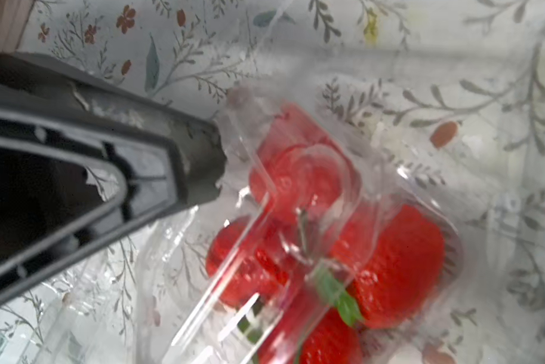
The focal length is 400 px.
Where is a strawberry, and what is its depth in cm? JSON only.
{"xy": [393, 285], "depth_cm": 12.7}
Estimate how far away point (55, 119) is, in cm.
9.3
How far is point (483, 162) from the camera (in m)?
0.147
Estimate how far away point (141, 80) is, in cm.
24.2
